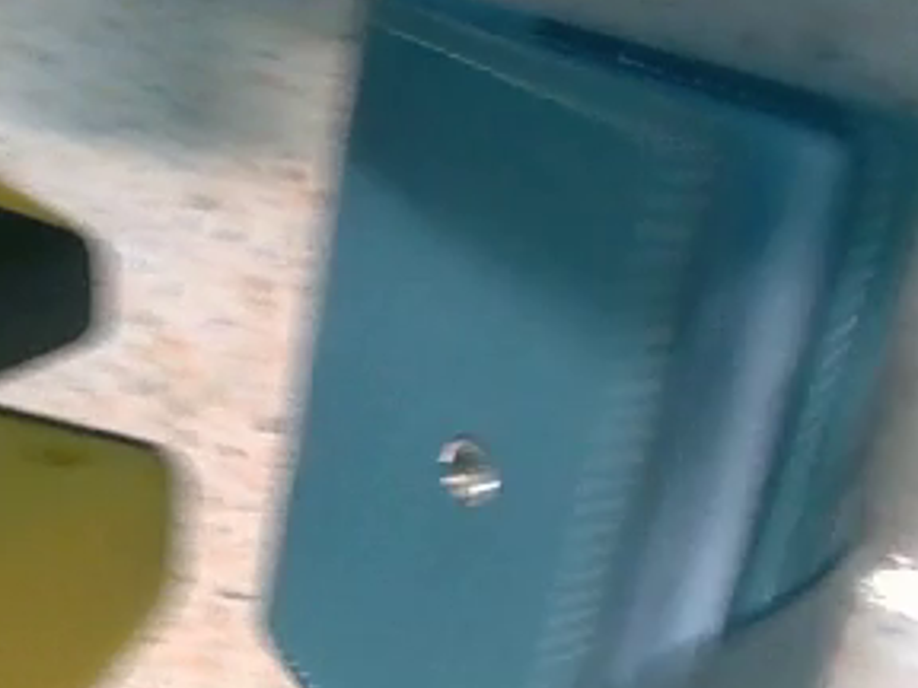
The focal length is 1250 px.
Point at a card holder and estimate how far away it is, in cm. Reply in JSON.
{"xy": [616, 259], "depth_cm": 13.1}
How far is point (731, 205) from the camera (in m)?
0.13
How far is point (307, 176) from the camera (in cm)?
19.9
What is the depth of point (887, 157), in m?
0.14
